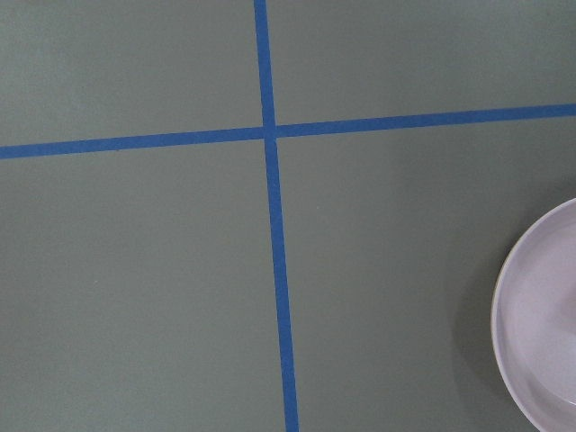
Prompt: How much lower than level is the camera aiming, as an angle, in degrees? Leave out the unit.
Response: 88

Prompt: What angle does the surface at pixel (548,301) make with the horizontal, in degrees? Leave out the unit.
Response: 2

